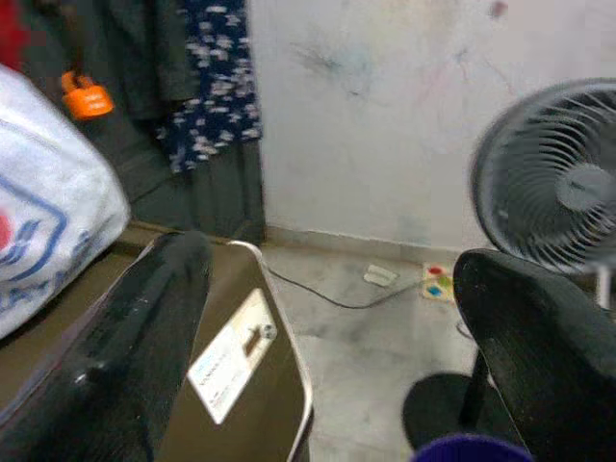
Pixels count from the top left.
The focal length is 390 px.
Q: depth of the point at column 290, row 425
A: Approx. 37.5 cm.
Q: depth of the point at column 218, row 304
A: Approx. 29.7 cm.
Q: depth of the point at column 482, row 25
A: Approx. 108.7 cm.
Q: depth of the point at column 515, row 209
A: Approx. 56.2 cm.
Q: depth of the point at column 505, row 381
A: Approx. 8.1 cm.
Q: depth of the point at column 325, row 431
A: Approx. 91.1 cm.
